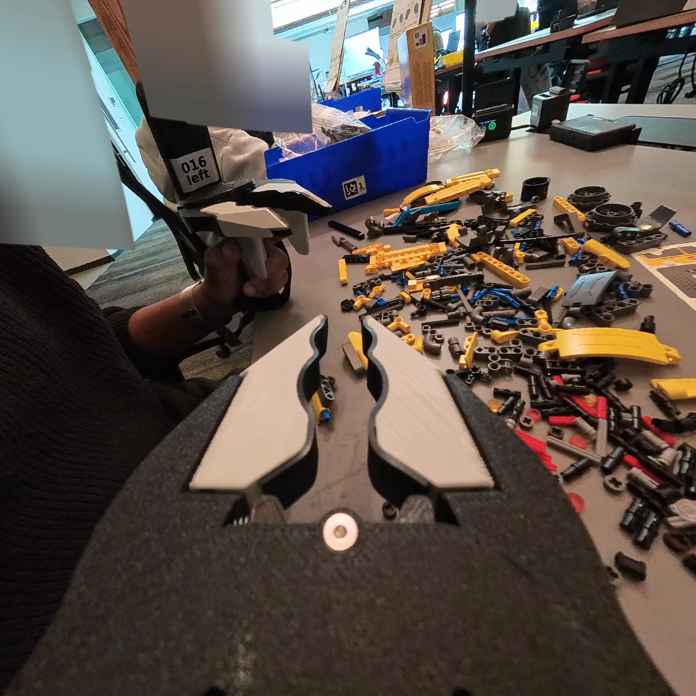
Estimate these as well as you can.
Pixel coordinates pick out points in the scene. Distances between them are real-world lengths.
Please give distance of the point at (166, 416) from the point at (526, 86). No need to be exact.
Roughly 371 centimetres.
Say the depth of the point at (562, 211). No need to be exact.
It's roughly 34 centimetres from the lens.
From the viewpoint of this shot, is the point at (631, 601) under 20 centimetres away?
Yes
